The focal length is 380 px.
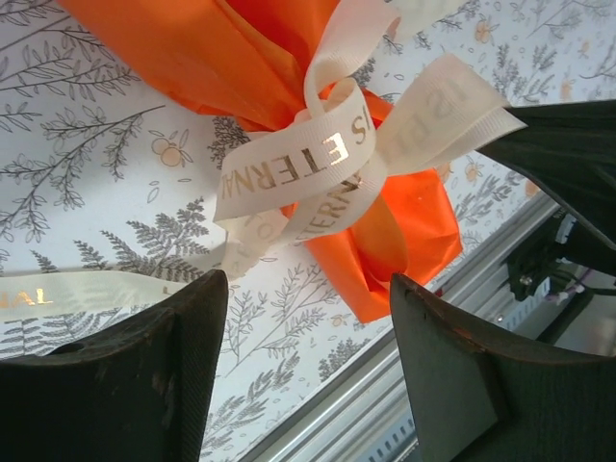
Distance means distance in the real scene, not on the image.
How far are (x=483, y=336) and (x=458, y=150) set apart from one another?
0.065 metres

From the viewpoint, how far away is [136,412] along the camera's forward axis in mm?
72

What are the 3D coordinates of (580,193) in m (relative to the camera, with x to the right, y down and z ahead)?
(0.100, -0.014, 0.135)

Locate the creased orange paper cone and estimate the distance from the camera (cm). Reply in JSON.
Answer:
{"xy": [192, 48], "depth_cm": 13.9}

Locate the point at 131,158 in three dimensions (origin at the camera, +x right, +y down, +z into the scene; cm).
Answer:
(-8.6, -3.6, 18.6)

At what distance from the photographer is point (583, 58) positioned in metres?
0.355

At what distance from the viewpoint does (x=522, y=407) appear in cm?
5.6

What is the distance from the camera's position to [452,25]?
0.262 meters

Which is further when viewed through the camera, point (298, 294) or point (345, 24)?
point (298, 294)

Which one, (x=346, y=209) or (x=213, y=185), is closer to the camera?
(x=346, y=209)

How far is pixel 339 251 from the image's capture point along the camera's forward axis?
0.668 ft

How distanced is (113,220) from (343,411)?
0.258m

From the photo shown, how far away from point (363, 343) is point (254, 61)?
0.246 m

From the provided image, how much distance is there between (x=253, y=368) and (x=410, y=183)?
0.166 meters

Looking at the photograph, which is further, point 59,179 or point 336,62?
point 59,179

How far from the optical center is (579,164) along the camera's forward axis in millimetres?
115

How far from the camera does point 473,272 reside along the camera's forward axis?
14.70 inches

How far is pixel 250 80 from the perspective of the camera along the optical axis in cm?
15.4
